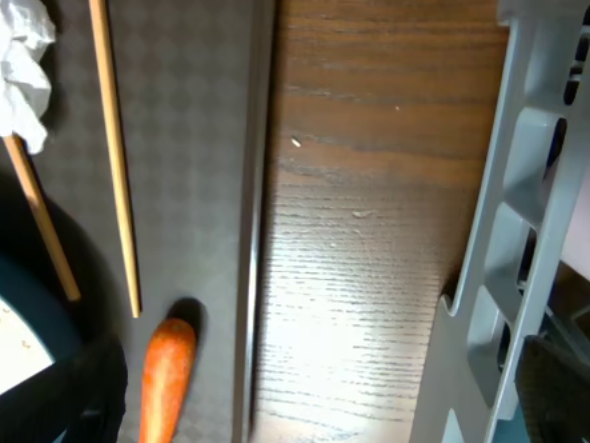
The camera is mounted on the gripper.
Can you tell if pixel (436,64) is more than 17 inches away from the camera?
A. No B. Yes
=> A
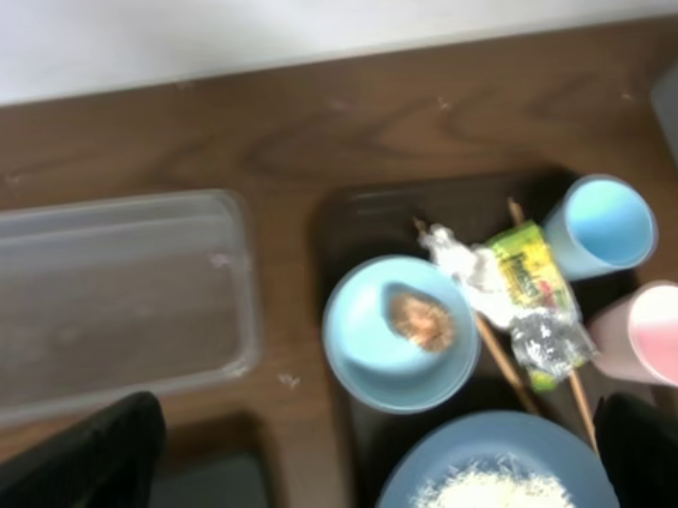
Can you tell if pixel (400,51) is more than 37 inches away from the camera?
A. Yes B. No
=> B
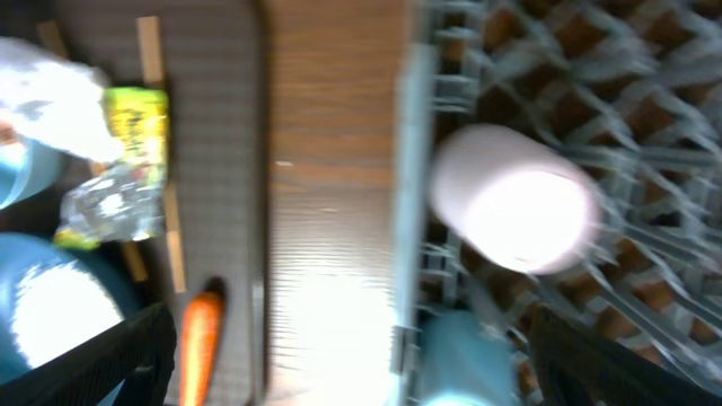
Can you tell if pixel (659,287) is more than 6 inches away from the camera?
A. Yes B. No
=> A
